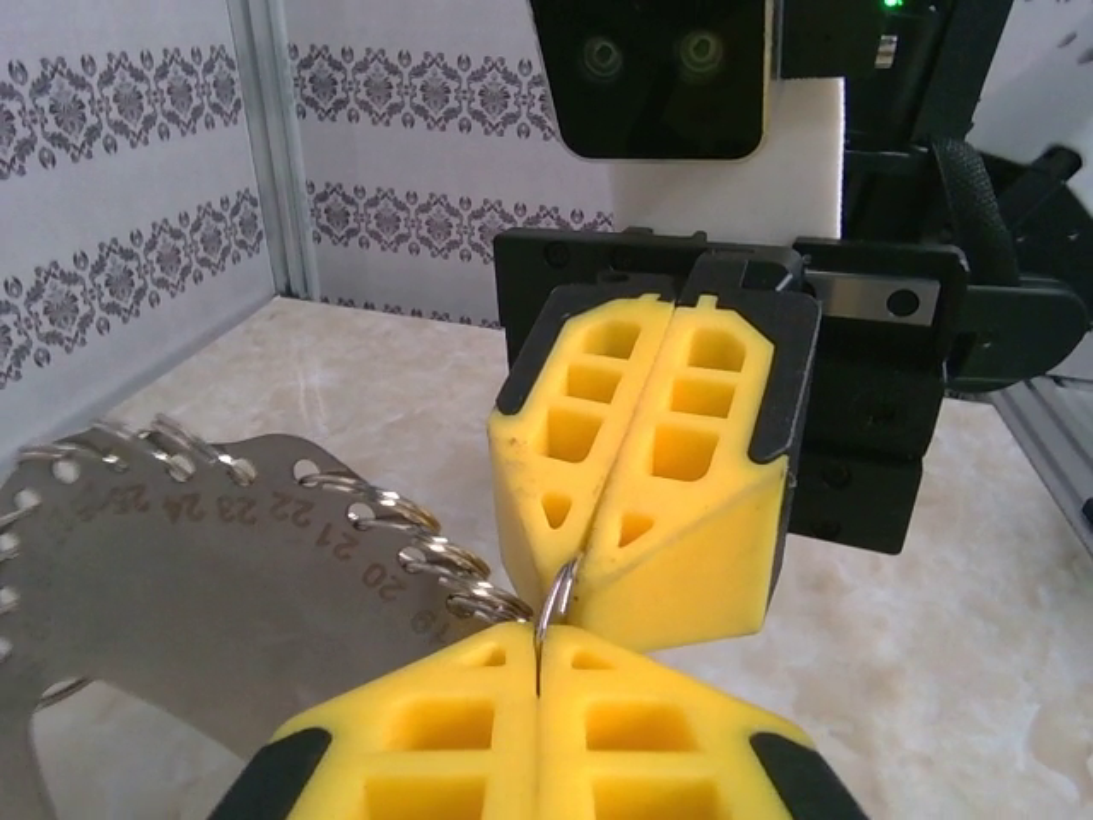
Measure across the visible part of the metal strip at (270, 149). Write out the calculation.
Real span: about 4.9 cm
Endpoints: (253, 152), (300, 144)
Apparent span = sqrt((300 - 253)^2 + (152 - 144)^2) = 48 px
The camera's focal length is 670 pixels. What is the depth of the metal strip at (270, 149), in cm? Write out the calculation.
Distance = focal length * real span / apparent span = 670 * 4.9 / 48 = 68.4 cm
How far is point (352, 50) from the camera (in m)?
0.655
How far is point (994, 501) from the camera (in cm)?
47.2
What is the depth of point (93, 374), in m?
0.551
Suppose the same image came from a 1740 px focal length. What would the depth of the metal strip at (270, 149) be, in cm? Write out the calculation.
Distance = focal length * real span / apparent span = 1740 * 4.9 / 48 = 177.6 cm
